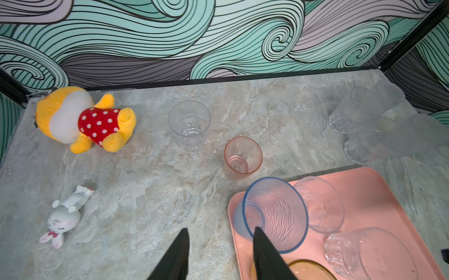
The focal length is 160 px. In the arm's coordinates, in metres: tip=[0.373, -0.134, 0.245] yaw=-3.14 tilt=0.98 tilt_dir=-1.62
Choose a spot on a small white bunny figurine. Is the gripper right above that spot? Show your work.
Small white bunny figurine: pixel (63, 220)
Spot straight below the gripper: (211, 237)
Error right in the picture ≈ -0.253 m
Error up in the picture ≈ 0.024 m
Picture right, in the arm's axes = (cos(yaw), sin(yaw)) = (cos(-3.14), sin(-3.14)) = (-1.000, -0.002)
Picture up, in the arm's axes = (-sin(yaw), cos(yaw)) = (0.002, -1.000)
Move = error right × picture right + error up × picture up = -0.253 × (-1.000, -0.002) + 0.024 × (0.002, -1.000) = (0.253, -0.023) m
Goal = tip + move = (0.373, -0.134) + (0.253, -0.023) = (0.626, -0.157) m
Distance to move = √(0.253² + (-0.023)²) = 0.254 m
Lined up (within 0.02 m)? 0.254 ≥ 0.02, so no
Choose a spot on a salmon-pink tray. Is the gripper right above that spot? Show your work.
Salmon-pink tray: pixel (373, 207)
Spot straight below the gripper: (211, 237)
Error right in the picture ≈ 0.362 m
Error up in the picture ≈ 0.051 m
Picture right, in the arm's axes = (cos(yaw), sin(yaw)) = (cos(-3.14), sin(-3.14)) = (-1.000, -0.002)
Picture up, in the arm's axes = (-sin(yaw), cos(yaw)) = (0.002, -1.000)
Move = error right × picture right + error up × picture up = 0.362 × (-1.000, -0.002) + 0.051 × (0.002, -1.000) = (-0.362, -0.052) m
Goal = tip + move = (0.373, -0.134) + (-0.362, -0.052) = (0.011, -0.186) m
Distance to move = √((-0.362)² + (-0.052)²) = 0.366 m
Lined up (within 0.02 m)? 0.366 ≥ 0.02, so no
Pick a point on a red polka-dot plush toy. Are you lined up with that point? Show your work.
Red polka-dot plush toy: pixel (72, 120)
Spot straight below the gripper: (211, 237)
Error right in the picture ≈ -0.286 m
Error up in the picture ≈ 0.193 m
Picture right, in the arm's axes = (cos(yaw), sin(yaw)) = (cos(-3.14), sin(-3.14)) = (-1.000, -0.002)
Picture up, in the arm's axes = (-sin(yaw), cos(yaw)) = (0.002, -1.000)
Move = error right × picture right + error up × picture up = -0.286 × (-1.000, -0.002) + 0.193 × (0.002, -1.000) = (0.286, -0.192) m
Goal = tip + move = (0.373, -0.134) + (0.286, -0.192) = (0.659, -0.326) m
Distance to move = √(0.286² + (-0.192)²) = 0.344 m
Lined up (within 0.02 m)? 0.344 ≥ 0.02, so no
